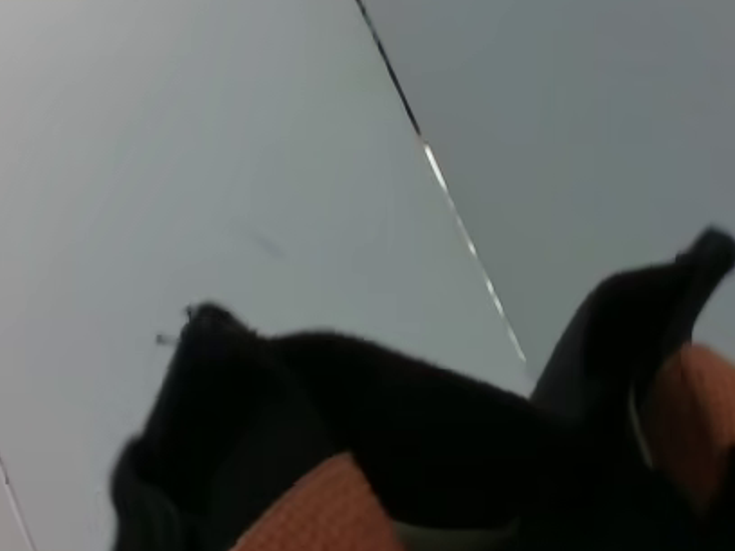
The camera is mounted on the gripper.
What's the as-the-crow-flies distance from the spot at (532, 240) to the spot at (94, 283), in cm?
About 34.9cm, straight-line.
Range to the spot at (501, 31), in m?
Looks like 0.843m.
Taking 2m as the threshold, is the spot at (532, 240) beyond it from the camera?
nope
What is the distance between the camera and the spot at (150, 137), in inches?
I'd estimate 35.4in.
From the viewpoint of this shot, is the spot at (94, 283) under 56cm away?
nope
